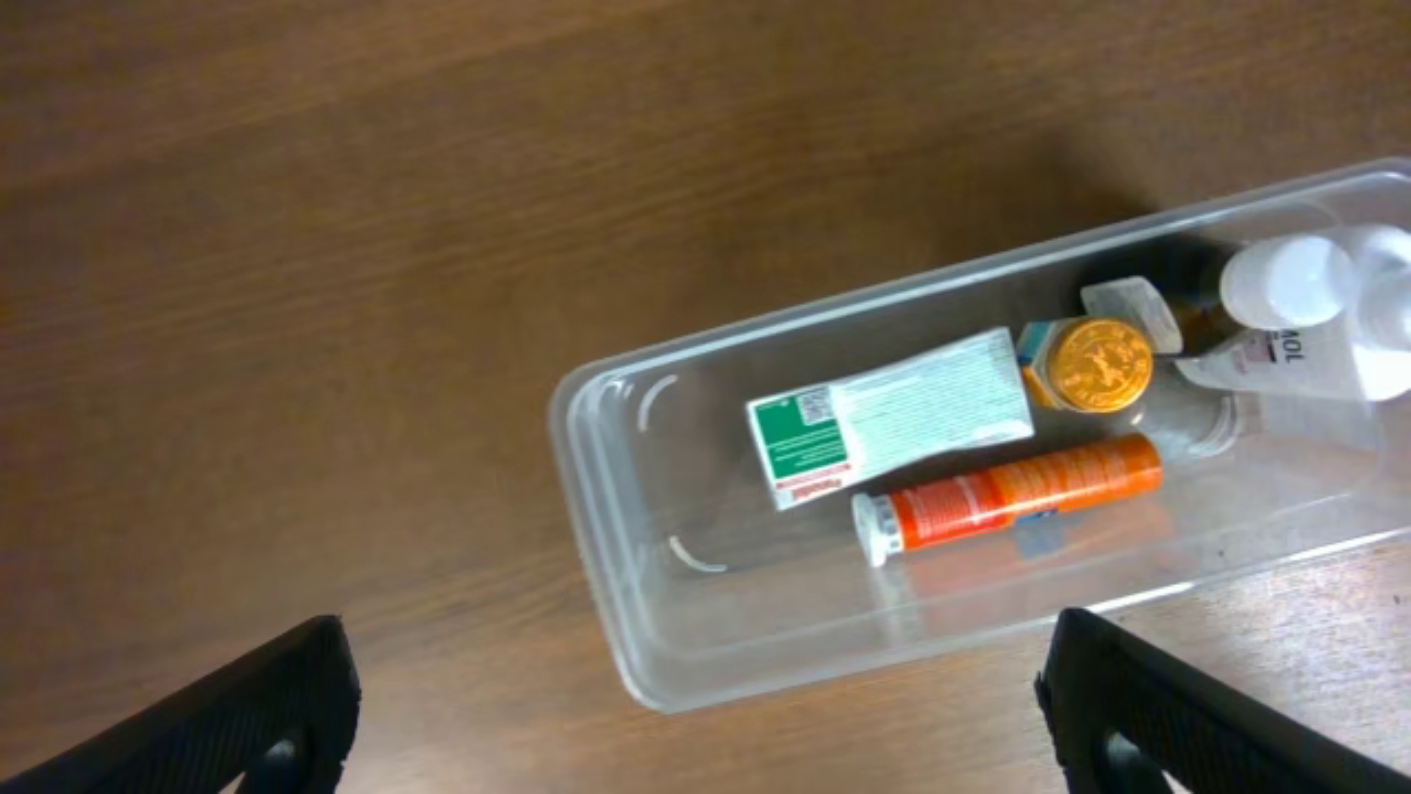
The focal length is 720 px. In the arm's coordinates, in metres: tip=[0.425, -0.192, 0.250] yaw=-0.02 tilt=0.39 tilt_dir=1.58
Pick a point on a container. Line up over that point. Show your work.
Container: pixel (741, 574)
Going straight down, the gripper lands at: (709, 434)
Error right in the picture ≈ 0.016 m
Error up in the picture ≈ -0.071 m
Picture right, in the arm's axes = (cos(yaw), sin(yaw)) = (cos(-0.02), sin(-0.02)) = (1.000, -0.020)
Picture up, in the arm's axes = (-sin(yaw), cos(yaw)) = (0.020, 1.000)
Move = error right × picture right + error up × picture up = 0.016 × (1.000, -0.020) + (-0.071) × (0.020, 1.000) = (0.015, -0.071) m
New position = tip + move = (0.425, -0.192) + (0.015, -0.071) = (0.440, -0.263) m
Length of the move = √(0.015² + (-0.071)²) = 0.073 m
Lined up to begin with (within 0.02 m)? 0.073 ≥ 0.02, so no
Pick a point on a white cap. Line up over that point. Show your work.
White cap: pixel (1286, 279)
Going straight down, the gripper lands at: (709, 434)
Error right in the picture ≈ 0.185 m
Error up in the picture ≈ 0.067 m
Picture right, in the arm's axes = (cos(yaw), sin(yaw)) = (cos(-0.02), sin(-0.02)) = (1.000, -0.020)
Picture up, in the arm's axes = (-sin(yaw), cos(yaw)) = (0.020, 1.000)
Move = error right × picture right + error up × picture up = 0.185 × (1.000, -0.020) + 0.067 × (0.020, 1.000) = (0.186, 0.063) m
New position = tip + move = (0.425, -0.192) + (0.186, 0.063) = (0.611, -0.129) m
Length of the move = √(0.186² + 0.063²) = 0.196 m
Lined up to begin with (within 0.02 m)? 0.196 ≥ 0.02, so no
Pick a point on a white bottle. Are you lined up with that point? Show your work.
White bottle: pixel (1339, 360)
Going straight down, the gripper lands at: (709, 434)
Error right in the picture ≈ 0.222 m
Error up in the picture ≈ 0.040 m
Picture right, in the arm's axes = (cos(yaw), sin(yaw)) = (cos(-0.02), sin(-0.02)) = (1.000, -0.020)
Picture up, in the arm's axes = (-sin(yaw), cos(yaw)) = (0.020, 1.000)
Move = error right × picture right + error up × picture up = 0.222 × (1.000, -0.020) + 0.040 × (0.020, 1.000) = (0.223, 0.036) m
New position = tip + move = (0.425, -0.192) + (0.223, 0.036) = (0.648, -0.156) m
Length of the move = √(0.223² + 0.036²) = 0.226 m
Lined up (within 0.02 m)? 0.226 ≥ 0.02, so no
